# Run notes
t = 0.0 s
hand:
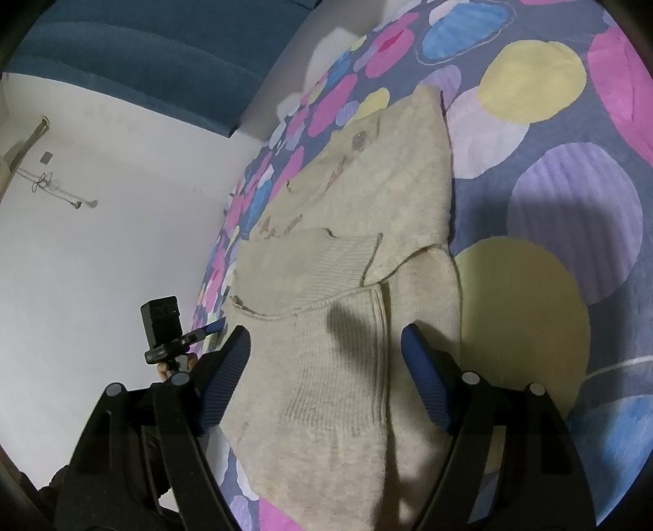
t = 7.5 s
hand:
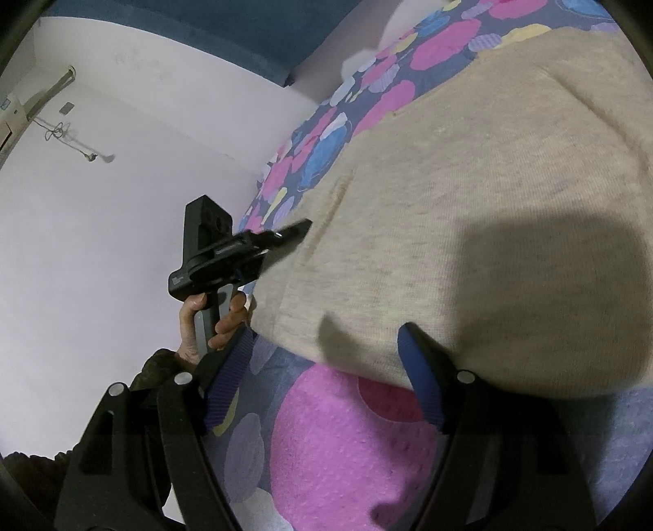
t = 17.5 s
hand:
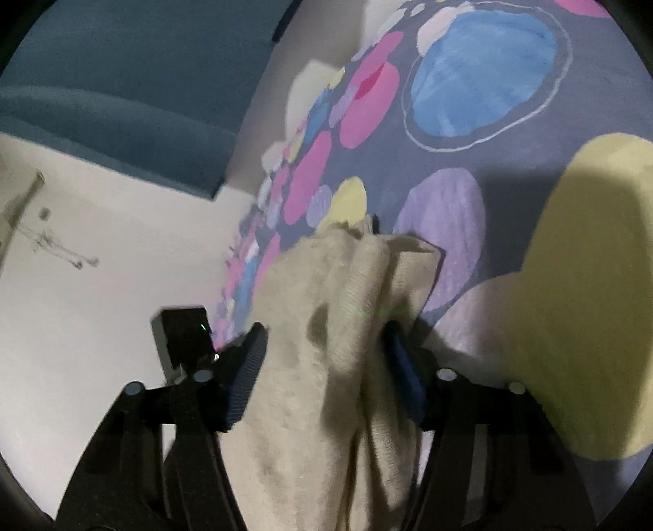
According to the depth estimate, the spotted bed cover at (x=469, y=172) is 0.10 meters from the camera.
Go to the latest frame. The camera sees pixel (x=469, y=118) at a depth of 0.11 meters.
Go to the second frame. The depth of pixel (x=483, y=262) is 0.09 meters.
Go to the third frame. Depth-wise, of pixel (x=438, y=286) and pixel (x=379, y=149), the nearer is pixel (x=438, y=286).
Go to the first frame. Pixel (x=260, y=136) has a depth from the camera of 0.87 meters.
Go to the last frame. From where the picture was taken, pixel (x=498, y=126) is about 0.09 meters away.
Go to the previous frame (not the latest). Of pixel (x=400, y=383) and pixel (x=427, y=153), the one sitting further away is pixel (x=427, y=153).
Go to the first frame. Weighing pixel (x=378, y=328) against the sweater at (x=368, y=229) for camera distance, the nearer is pixel (x=378, y=328).
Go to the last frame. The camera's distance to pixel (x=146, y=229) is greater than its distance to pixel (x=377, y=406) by 1.02 meters.
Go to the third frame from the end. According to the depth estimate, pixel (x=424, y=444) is 0.08 meters from the camera.
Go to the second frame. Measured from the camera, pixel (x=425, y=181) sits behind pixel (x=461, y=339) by 0.06 meters.
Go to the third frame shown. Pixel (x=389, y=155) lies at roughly 0.18 meters from the camera.
